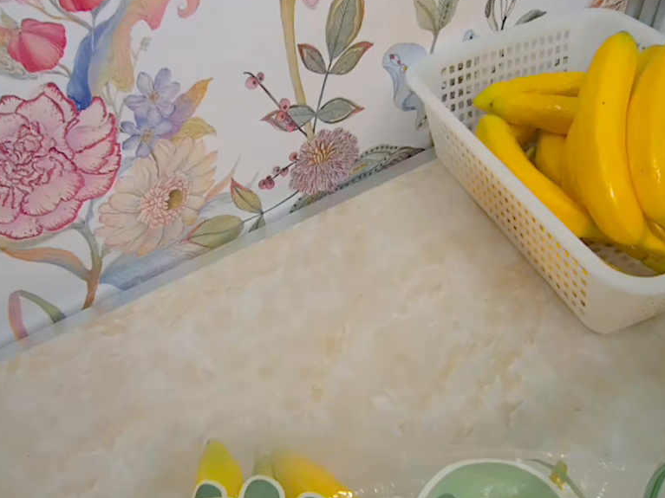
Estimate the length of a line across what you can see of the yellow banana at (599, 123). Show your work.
Actual size ≈ 15.1 cm
Edge pixels: (596, 52), (606, 236)
Apparent size = sqrt((606 - 596)^2 + (236 - 52)^2) = 184 px
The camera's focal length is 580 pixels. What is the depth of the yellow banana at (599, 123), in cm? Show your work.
Distance from the camera = focal length * actual size / apparent size = 580 * 15.1 / 184 = 47.6 cm
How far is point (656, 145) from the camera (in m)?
0.458
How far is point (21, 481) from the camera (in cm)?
47.6
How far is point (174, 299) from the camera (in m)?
0.590
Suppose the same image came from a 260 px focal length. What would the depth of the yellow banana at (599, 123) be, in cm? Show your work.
Distance from the camera = focal length * actual size / apparent size = 260 * 15.1 / 184 = 21.3 cm
